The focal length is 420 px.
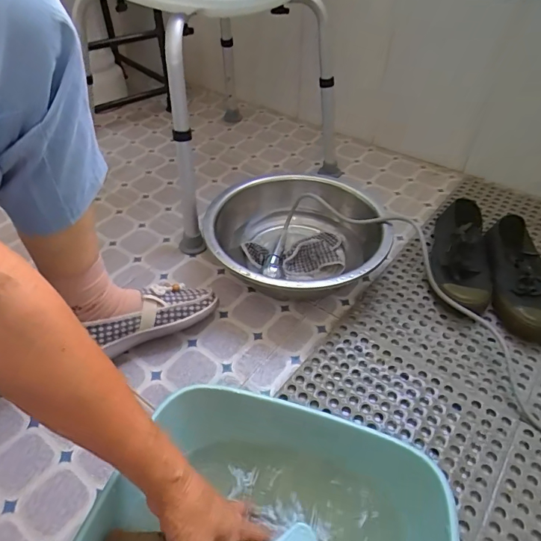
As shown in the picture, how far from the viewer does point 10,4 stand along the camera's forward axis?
1.134 ft

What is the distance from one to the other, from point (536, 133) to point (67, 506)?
145.9 centimetres

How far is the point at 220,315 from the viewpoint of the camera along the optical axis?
2.335ft

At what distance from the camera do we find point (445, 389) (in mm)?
608

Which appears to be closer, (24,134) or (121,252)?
(24,134)

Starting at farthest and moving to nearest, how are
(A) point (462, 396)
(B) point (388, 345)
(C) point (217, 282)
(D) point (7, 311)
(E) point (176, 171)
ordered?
(E) point (176, 171) > (C) point (217, 282) > (B) point (388, 345) > (A) point (462, 396) > (D) point (7, 311)

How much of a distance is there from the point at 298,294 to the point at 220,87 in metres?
0.931

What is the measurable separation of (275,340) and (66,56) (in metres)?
0.467

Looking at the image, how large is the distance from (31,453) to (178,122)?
54.2cm

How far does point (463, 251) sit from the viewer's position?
0.742 meters

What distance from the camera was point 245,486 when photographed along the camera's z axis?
18.01 inches

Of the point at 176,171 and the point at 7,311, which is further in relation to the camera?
the point at 176,171

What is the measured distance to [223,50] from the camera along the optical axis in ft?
3.896

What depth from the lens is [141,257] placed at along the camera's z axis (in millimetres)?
820

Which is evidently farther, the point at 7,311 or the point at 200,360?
the point at 200,360

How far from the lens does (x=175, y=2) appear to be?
65.1 centimetres

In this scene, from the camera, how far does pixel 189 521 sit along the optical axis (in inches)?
14.08

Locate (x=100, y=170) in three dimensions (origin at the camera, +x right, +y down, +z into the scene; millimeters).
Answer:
(-209, -123, 513)

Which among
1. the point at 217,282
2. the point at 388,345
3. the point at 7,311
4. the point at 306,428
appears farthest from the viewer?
the point at 217,282

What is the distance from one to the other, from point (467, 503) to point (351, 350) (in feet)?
0.796

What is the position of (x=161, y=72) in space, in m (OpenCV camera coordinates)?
(-0.355, -0.648, 1.360)

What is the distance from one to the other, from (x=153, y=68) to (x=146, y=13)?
168mm

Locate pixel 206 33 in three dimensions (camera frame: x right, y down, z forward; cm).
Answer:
(-17.8, -66.2, 116.3)
